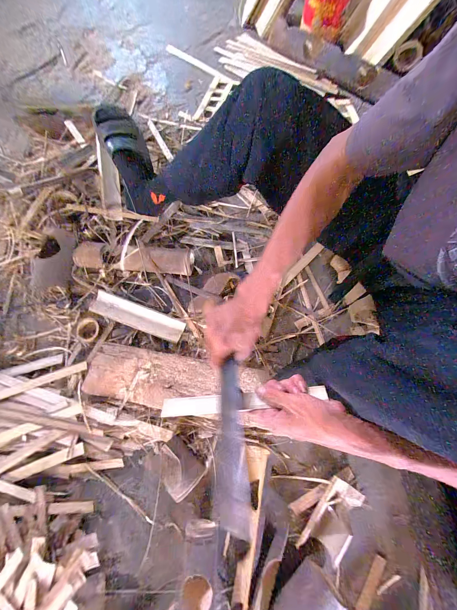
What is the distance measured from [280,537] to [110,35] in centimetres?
166.1

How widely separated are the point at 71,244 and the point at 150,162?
32.2 centimetres

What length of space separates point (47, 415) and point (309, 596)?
0.623 metres

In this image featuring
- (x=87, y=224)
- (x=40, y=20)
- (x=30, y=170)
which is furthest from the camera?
(x=40, y=20)

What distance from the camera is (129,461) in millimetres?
517

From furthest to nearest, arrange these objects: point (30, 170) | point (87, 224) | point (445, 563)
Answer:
point (30, 170) → point (87, 224) → point (445, 563)

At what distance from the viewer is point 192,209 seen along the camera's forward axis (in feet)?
2.268

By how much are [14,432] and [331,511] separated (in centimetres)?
69.6

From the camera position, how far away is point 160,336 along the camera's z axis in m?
0.584

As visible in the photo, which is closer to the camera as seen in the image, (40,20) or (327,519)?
(327,519)

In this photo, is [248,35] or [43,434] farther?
[248,35]

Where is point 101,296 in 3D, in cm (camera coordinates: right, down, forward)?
(-32.1, -2.1, 59.9)

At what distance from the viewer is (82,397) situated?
52.8cm

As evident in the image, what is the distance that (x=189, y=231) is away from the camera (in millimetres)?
679

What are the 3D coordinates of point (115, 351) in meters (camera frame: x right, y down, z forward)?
(-0.261, 0.107, 0.548)

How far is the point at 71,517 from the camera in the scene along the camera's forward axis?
1.605ft

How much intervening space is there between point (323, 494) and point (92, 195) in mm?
935

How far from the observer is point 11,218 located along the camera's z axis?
0.660m

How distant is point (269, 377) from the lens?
1.746ft

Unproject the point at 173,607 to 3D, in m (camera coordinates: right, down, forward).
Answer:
(-0.103, 0.570, 0.447)

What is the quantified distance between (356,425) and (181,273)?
0.505 m

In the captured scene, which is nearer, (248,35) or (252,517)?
(252,517)

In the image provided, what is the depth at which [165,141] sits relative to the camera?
761 mm
